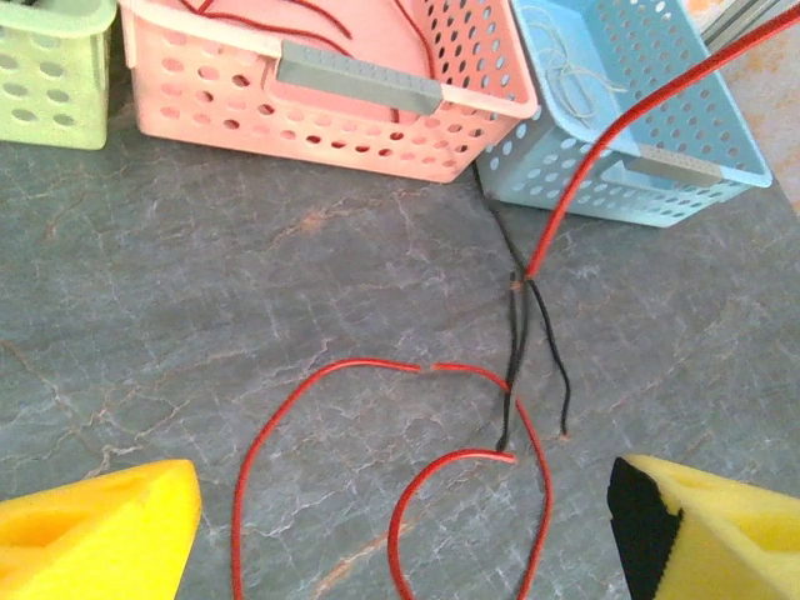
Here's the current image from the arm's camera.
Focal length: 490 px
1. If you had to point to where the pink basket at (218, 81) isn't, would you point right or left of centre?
right
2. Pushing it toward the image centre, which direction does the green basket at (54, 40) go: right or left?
right
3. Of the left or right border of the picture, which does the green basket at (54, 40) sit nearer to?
left
